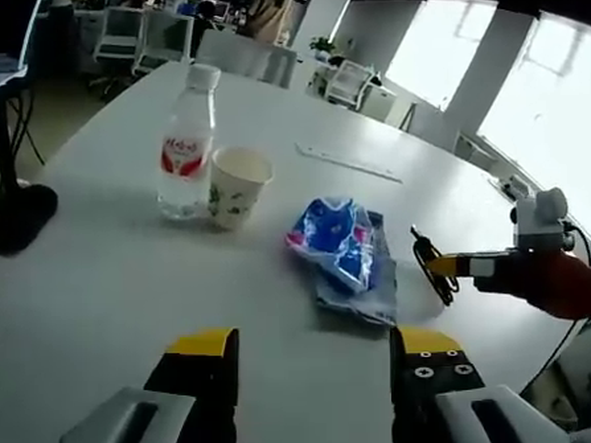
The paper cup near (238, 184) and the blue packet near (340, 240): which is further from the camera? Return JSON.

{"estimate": "blue packet"}

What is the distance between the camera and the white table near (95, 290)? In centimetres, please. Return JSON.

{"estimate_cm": 18.6}

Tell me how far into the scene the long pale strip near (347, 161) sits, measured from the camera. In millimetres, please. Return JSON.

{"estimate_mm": 651}

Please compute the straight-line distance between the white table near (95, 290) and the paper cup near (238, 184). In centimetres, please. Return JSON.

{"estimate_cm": 18.1}

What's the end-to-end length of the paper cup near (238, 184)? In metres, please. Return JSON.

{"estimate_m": 0.100}

